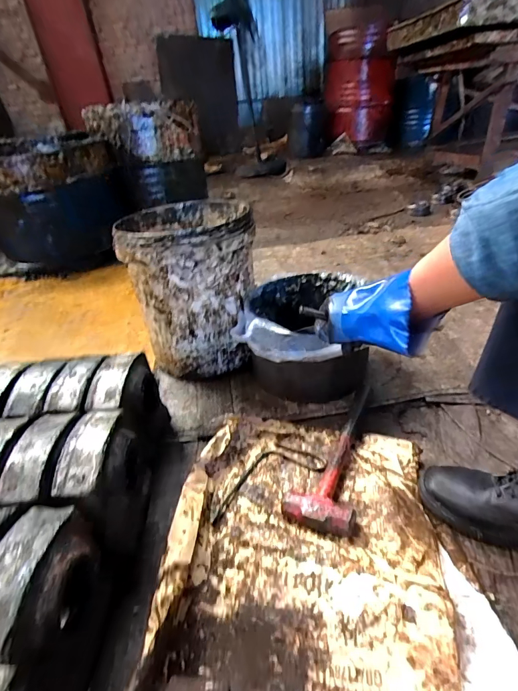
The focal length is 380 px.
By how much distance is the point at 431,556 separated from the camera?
53.3 cm

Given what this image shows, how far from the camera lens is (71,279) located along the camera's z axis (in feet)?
4.616

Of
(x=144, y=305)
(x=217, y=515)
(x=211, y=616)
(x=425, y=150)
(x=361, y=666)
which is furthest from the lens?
(x=425, y=150)

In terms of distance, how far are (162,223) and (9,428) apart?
0.579 meters

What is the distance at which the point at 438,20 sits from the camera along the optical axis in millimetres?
1369

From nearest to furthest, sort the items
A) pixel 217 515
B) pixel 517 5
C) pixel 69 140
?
pixel 217 515, pixel 517 5, pixel 69 140

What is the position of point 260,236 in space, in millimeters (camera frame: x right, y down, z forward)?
(7, -455, 1591)

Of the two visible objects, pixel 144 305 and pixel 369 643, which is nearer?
pixel 369 643

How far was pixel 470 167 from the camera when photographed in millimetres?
1798

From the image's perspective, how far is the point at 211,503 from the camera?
633 mm

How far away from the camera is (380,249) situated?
4.674 ft

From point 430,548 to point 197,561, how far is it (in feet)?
1.098

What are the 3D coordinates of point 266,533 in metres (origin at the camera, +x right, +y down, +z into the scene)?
(0.012, 0.287, 0.580)

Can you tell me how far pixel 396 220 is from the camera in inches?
62.76

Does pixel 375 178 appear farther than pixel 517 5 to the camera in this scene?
Yes

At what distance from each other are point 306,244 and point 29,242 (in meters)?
1.052

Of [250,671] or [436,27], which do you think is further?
[436,27]

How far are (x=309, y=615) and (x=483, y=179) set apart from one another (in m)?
1.975

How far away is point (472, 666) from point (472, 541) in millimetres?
161

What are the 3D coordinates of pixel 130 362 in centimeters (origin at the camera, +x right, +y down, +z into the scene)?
(-23.0, 3.0, 67.8)

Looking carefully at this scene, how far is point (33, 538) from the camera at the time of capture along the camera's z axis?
1.381 ft

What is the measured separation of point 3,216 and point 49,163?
300 millimetres

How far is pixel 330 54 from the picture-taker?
198.5cm
